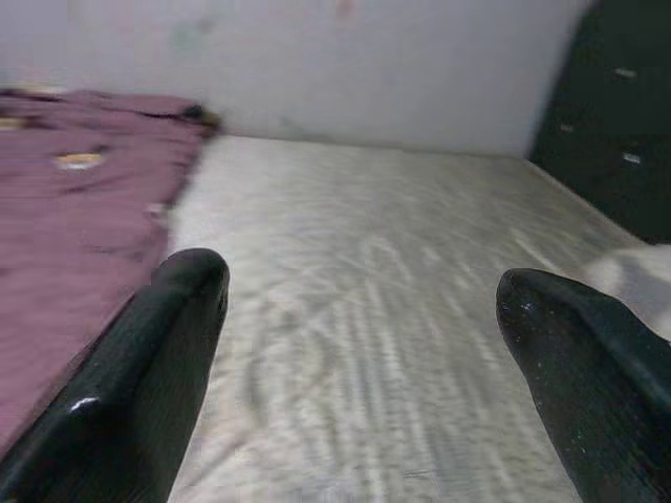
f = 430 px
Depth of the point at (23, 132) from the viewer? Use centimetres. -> The point at (23, 132) sits about 100.4 cm away.
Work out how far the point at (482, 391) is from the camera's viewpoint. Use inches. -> Looks like 22.7 in.
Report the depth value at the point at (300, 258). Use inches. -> It's about 30.9 in away.
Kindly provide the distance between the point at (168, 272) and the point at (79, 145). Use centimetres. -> Around 109.9 cm, point to point.
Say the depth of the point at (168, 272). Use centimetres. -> Looks like 8.5 cm.
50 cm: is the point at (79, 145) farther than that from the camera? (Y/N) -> Y.
